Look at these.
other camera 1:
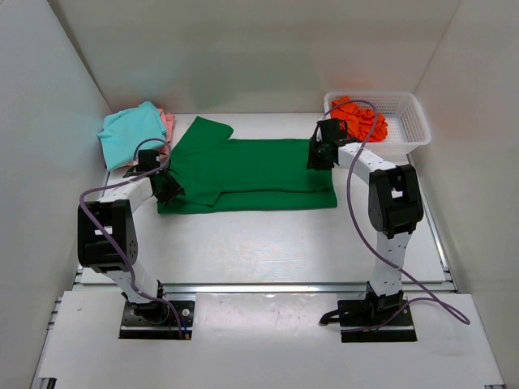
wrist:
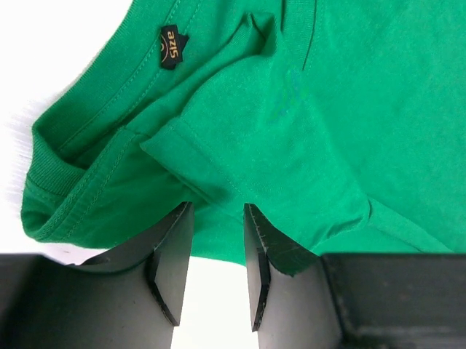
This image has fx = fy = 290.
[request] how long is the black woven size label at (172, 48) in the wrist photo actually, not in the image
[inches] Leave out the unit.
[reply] 0.7
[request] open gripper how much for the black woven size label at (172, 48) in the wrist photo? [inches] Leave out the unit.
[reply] 0.4
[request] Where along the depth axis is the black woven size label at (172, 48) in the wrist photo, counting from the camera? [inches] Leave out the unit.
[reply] 5.1
